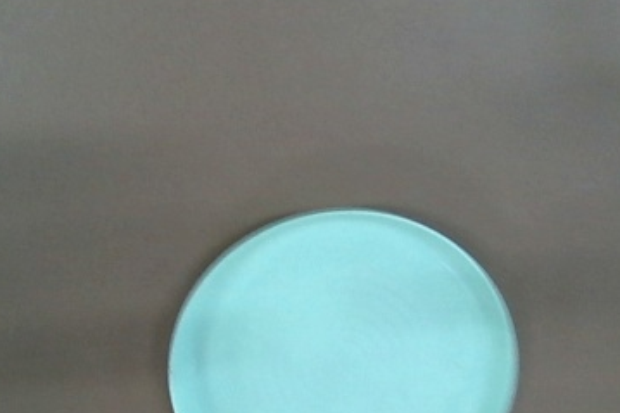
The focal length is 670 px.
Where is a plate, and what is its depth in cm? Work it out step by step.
Position in the image: (344, 353)
Opposite edges: (170, 368), (517, 368)
Span in the image = 517 - 170 = 347 px
Actual span: about 19.0 cm
Distance from the camera = focal length * actual span / span in the image = 670 * 19.0 / 347 = 36.7 cm
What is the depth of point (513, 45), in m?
0.322
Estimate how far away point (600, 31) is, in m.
0.322
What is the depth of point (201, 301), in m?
0.354
